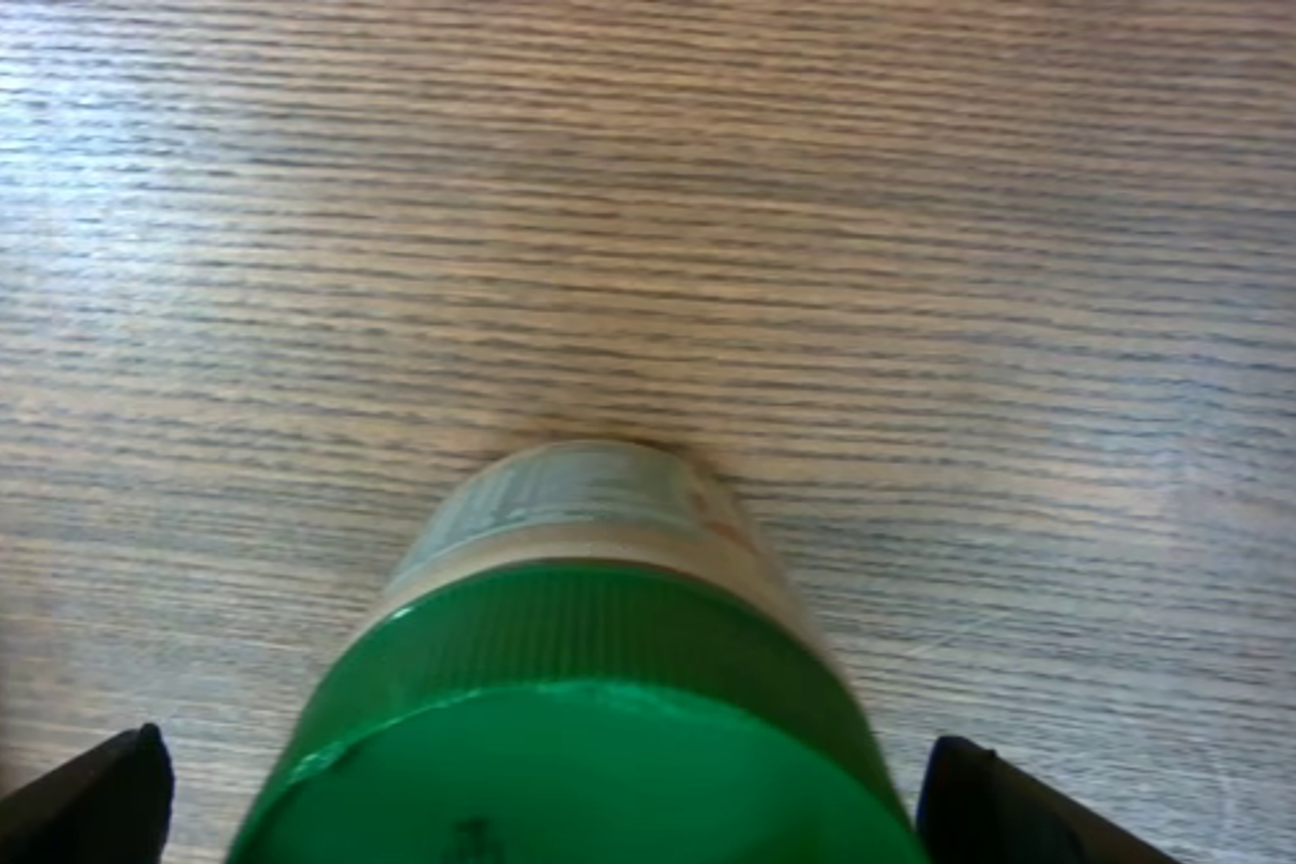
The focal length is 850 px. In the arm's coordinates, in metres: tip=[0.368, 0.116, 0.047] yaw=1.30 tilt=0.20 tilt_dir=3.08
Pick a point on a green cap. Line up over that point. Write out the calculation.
Green cap: at (584, 758)
Spot straight below the gripper: (557, 584)
Error right in the picture ≈ 0.005 m
Error up in the picture ≈ 0.019 m (measured in the arm's xy plane; from this camera angle, the point appears below the landing spot)
Picture right, in the arm's axes = (cos(yaw), sin(yaw)) = (cos(1.30), sin(1.30)) = (0.267, 0.964)
Picture up, in the arm's axes = (-sin(yaw), cos(yaw)) = (-0.964, 0.267)
Move = error right × picture right + error up × picture up = 0.005 × (0.267, 0.964) + 0.019 × (-0.964, 0.267) = (-0.017, 0.010) m
New position = tip + move = (0.368, 0.116) + (-0.017, 0.010) = (0.351, 0.126) m
Length of the move = √((-0.017)² + 0.010²) = 0.01972 m
Lined up to begin with (within 0.02 m)? 0.01972 < 0.02, so yes
